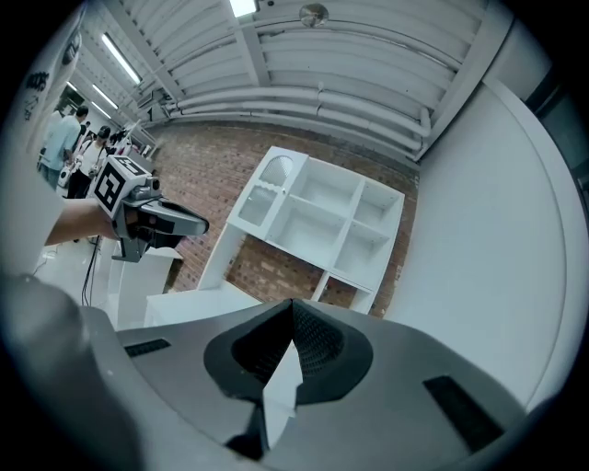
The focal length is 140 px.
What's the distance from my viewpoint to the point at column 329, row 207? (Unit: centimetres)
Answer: 103.1 centimetres.
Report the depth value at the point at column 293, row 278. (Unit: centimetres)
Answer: 103.5 centimetres.
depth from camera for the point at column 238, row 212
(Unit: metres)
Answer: 0.844 metres.
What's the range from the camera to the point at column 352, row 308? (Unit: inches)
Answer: 31.7 inches.
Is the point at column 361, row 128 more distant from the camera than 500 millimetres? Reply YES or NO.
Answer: YES.
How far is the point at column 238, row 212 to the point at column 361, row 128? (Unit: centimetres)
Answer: 131.8 centimetres.
